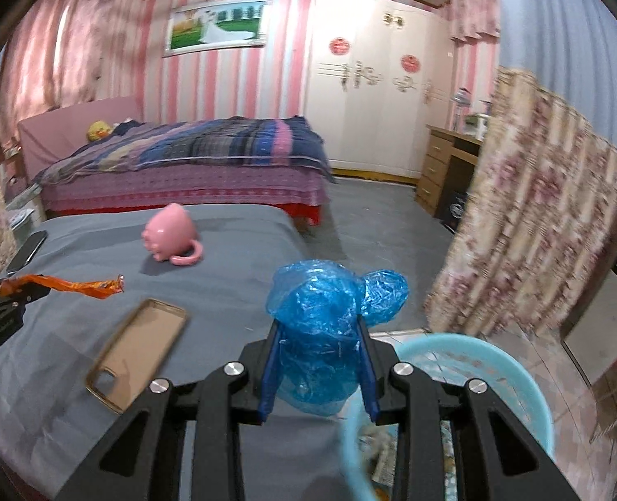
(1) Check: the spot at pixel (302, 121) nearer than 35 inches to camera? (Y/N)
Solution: N.
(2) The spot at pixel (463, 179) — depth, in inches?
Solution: 66.0 inches.
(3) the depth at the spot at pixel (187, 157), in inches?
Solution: 43.4 inches.
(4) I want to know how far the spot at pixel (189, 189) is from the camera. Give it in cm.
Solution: 117.4 centimetres.
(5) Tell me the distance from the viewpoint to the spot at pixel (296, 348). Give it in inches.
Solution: 4.1 inches.
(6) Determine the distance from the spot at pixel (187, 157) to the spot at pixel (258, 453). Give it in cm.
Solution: 127.1 centimetres.
